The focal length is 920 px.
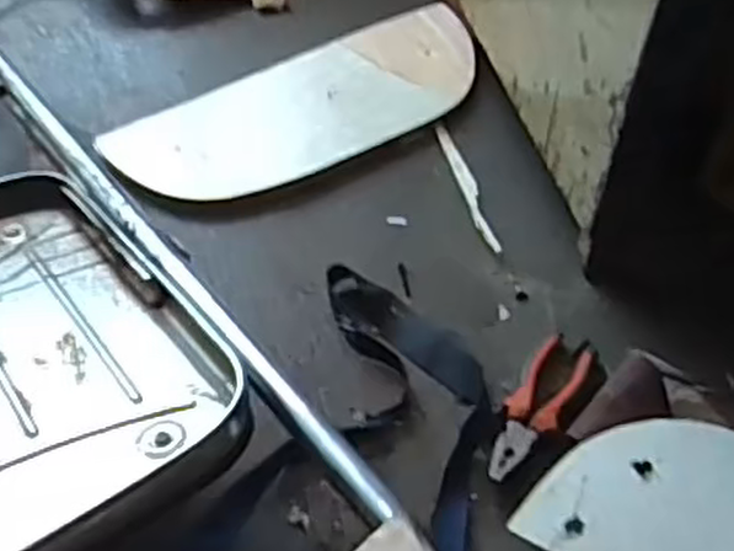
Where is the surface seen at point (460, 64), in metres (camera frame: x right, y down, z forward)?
(0.103, -0.232, 1.020)

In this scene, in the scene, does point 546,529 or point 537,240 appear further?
point 537,240

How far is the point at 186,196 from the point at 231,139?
0.082 meters

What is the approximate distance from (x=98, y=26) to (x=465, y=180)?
0.465 meters

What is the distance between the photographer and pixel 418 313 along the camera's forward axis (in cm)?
84.9

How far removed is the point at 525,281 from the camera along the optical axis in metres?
0.875

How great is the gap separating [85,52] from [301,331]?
0.445m

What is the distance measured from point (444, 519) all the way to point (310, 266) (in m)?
0.273

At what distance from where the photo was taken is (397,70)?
3.329ft

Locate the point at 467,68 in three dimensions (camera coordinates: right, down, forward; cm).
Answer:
(11.1, -22.7, 101.5)

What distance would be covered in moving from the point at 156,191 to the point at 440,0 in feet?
1.413

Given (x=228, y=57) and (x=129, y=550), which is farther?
(x=228, y=57)

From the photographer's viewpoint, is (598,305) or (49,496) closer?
(49,496)

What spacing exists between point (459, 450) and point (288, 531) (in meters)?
0.151

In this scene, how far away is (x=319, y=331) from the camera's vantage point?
82.3 centimetres

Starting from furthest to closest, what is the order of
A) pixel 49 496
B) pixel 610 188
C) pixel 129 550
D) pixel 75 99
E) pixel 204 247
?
1. pixel 75 99
2. pixel 204 247
3. pixel 610 188
4. pixel 129 550
5. pixel 49 496

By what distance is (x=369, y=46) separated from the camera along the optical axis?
1.038 metres

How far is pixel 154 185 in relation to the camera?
90.7 cm

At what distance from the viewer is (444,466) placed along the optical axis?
73.7 cm

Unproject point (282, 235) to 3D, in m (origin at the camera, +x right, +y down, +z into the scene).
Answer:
(-0.082, -0.038, 0.889)

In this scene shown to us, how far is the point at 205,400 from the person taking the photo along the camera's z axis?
55.2cm

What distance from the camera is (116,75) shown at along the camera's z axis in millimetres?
1010

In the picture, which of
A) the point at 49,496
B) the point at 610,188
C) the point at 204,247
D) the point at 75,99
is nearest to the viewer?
the point at 49,496
